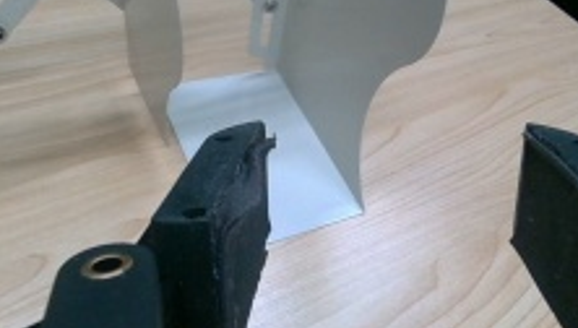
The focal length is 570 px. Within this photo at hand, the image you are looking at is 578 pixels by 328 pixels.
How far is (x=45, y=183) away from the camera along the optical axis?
318 mm

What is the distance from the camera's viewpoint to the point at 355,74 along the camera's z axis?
311mm

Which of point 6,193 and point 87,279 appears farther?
point 6,193

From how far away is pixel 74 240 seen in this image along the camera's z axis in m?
0.30

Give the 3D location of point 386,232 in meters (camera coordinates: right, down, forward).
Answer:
(0.058, 0.040, 0.329)

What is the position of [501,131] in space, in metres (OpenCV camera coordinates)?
(0.157, -0.024, 0.405)

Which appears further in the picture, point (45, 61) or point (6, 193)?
point (45, 61)

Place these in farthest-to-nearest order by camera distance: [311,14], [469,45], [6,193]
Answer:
[469,45]
[311,14]
[6,193]

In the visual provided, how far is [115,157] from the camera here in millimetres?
337

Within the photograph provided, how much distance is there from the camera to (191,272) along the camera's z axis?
0.248ft

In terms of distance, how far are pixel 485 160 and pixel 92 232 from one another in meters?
0.25

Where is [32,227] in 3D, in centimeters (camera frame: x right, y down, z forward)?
(-12.9, 3.2, 29.9)

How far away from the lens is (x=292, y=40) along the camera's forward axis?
374 mm

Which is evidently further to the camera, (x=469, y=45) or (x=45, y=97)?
(x=469, y=45)

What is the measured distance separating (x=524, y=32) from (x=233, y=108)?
29.7 centimetres

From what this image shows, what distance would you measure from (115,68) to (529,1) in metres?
0.41

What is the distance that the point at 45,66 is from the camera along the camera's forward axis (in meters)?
0.38

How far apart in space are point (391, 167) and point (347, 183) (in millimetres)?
38

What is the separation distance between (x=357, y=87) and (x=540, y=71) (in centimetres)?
23.6

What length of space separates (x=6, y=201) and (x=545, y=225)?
0.939 ft

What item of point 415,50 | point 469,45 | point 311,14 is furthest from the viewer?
point 469,45

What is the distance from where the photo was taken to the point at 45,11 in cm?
41.2

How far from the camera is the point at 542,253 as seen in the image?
0.09m
